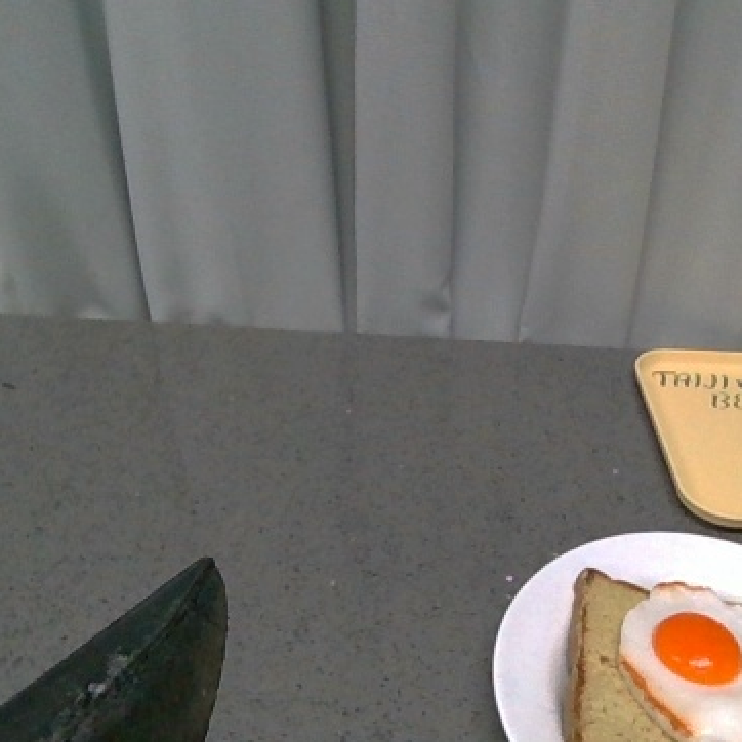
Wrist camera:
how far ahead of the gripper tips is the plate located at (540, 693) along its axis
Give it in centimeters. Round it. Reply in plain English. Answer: Ignoring sideways offset, the plate located at (540, 693) is ahead of the fingertips along the gripper's axis by 19 centimeters.
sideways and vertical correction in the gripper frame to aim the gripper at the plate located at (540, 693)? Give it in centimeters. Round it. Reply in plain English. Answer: Aligning the claw with the plate located at (540, 693) in the tool frame takes 2 centimeters right and 23 centimeters down.
